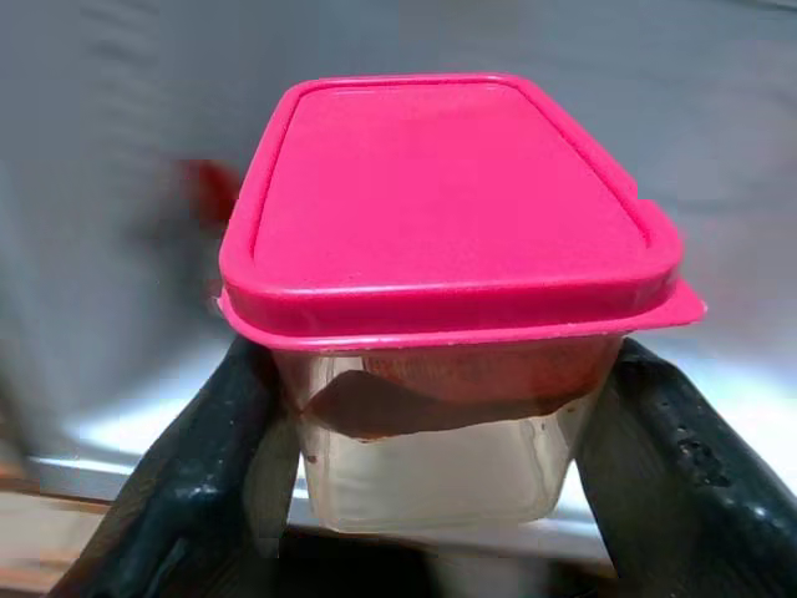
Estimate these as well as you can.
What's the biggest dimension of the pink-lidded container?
10.3 centimeters.
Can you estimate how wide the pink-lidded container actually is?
6.1 centimeters.
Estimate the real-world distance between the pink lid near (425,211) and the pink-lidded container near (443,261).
1.5 centimeters.
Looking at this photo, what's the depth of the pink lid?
7.9 centimeters.
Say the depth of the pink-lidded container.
6.6 centimeters.
